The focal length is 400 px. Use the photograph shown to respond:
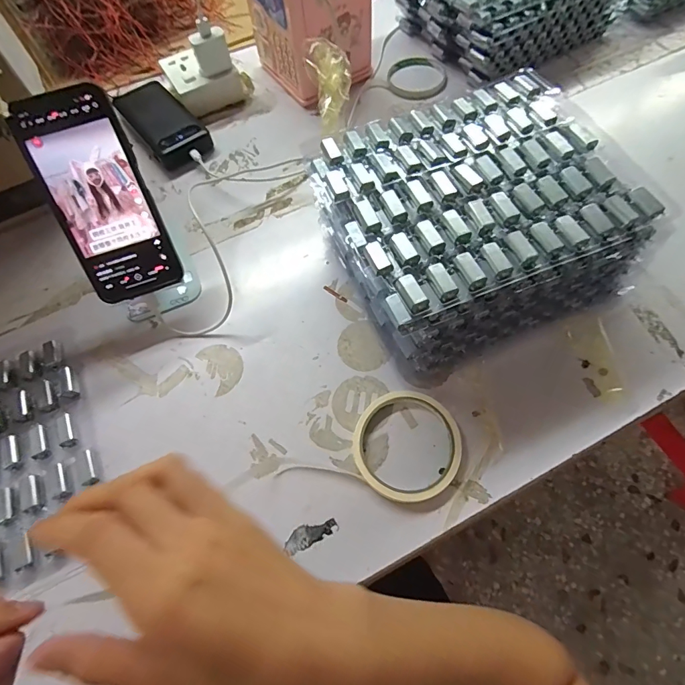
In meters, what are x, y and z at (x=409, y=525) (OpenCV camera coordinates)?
(0.054, 0.148, 0.321)

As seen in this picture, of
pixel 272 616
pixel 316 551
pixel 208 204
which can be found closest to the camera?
pixel 272 616

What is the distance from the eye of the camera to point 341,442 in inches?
13.95

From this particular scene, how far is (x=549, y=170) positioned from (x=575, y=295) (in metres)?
0.115

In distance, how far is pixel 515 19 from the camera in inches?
19.10

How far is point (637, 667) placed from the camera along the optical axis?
838mm

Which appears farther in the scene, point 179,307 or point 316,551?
point 179,307

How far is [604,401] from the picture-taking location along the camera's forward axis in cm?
35.6

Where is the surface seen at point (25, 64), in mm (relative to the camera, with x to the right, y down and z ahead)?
(-327, -287, 410)

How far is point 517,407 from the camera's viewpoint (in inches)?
14.13

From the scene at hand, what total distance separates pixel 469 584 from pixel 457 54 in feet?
3.438

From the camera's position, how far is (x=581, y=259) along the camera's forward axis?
1.041 feet

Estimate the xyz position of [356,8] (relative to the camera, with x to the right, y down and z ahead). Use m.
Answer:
(0.018, -0.412, 0.491)

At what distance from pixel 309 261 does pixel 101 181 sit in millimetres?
206

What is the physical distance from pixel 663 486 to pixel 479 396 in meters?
0.966

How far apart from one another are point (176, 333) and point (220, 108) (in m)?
0.345

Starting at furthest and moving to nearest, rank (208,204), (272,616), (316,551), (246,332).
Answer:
(208,204)
(246,332)
(316,551)
(272,616)

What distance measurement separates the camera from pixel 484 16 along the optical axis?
47.6cm

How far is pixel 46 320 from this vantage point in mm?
421

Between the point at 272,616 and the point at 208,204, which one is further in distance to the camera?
the point at 208,204

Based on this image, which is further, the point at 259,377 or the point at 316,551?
the point at 259,377

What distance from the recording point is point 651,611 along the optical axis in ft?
2.891

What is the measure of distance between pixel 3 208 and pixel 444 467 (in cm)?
55.8
